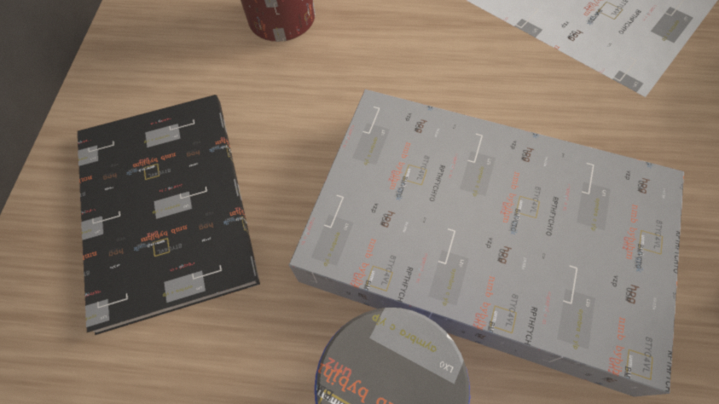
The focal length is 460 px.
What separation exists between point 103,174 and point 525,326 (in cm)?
42.1

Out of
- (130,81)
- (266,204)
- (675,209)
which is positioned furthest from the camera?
(130,81)

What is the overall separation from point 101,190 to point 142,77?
0.154 m

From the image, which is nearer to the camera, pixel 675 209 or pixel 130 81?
pixel 675 209

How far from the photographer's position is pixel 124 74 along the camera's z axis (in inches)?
21.28

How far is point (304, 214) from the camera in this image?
454 mm

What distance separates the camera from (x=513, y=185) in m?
0.400

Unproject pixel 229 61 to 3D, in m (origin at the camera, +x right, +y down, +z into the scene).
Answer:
(-0.153, -0.165, 0.543)

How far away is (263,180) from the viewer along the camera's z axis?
473mm

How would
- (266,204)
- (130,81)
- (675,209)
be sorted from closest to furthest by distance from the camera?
1. (675,209)
2. (266,204)
3. (130,81)

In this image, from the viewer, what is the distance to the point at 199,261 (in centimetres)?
42.3

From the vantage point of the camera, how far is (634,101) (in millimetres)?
496

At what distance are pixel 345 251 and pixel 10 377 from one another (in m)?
0.309

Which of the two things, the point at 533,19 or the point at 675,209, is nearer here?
the point at 675,209

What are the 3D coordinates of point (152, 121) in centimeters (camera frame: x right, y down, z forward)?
(-22.1, -8.6, 49.3)

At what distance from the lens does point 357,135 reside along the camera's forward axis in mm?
428

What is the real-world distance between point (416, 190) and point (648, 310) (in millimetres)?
201

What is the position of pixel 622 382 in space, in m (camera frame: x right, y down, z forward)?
(0.197, 0.135, 0.343)

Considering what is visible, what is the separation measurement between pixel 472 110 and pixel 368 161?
15.6 cm

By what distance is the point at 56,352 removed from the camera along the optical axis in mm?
407

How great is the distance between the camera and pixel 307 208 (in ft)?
1.499

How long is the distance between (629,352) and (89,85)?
602mm
